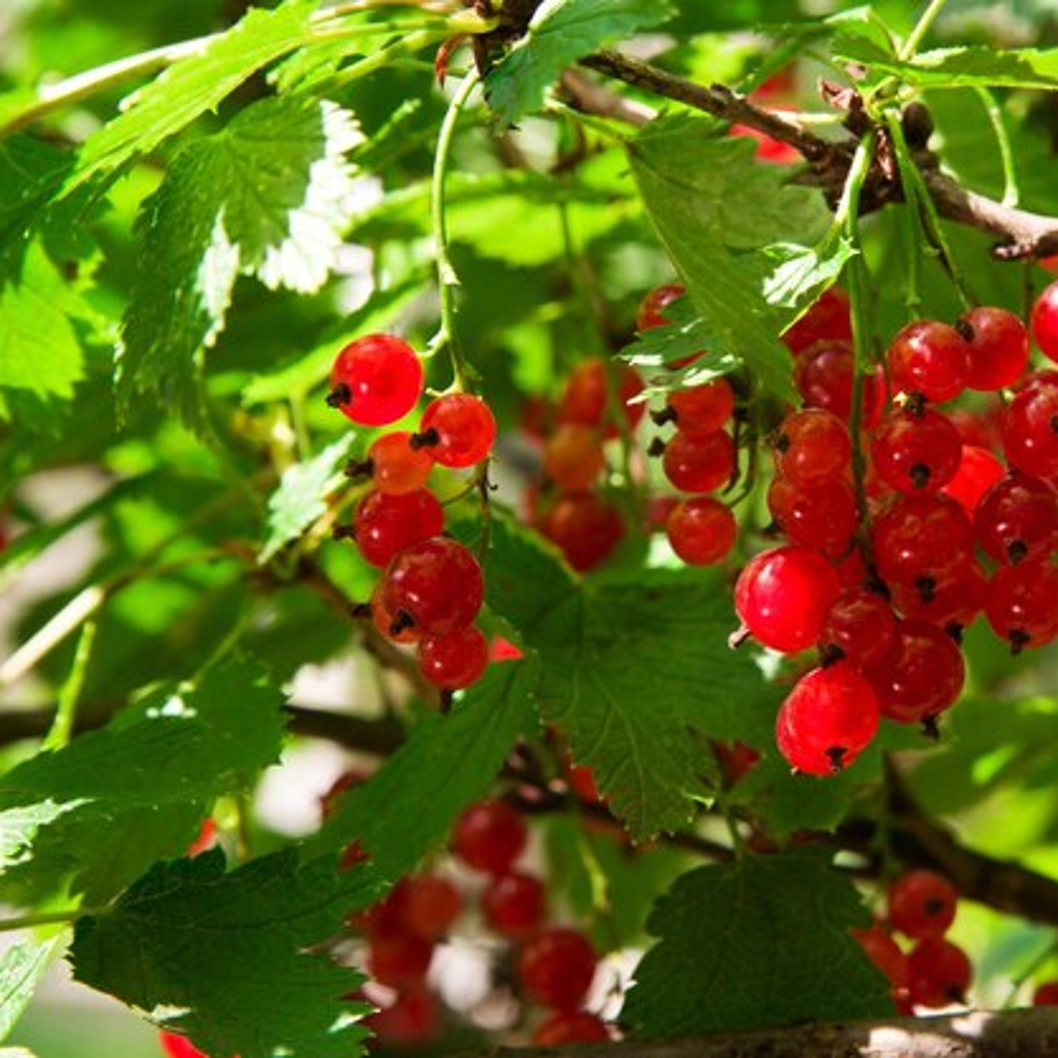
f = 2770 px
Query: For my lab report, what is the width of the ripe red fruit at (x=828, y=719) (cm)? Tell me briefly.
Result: The span of the ripe red fruit at (x=828, y=719) from edge to edge is 0.8 centimeters.
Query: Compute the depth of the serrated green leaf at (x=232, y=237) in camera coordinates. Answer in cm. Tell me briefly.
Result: The serrated green leaf at (x=232, y=237) lies at roughly 25.2 centimeters from the camera.
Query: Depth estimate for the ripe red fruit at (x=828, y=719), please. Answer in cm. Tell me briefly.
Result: Measured from the camera, the ripe red fruit at (x=828, y=719) is 24.0 centimeters away.
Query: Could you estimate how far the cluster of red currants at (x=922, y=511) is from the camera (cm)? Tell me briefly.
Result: The camera sees the cluster of red currants at (x=922, y=511) at a depth of 23.8 centimeters.
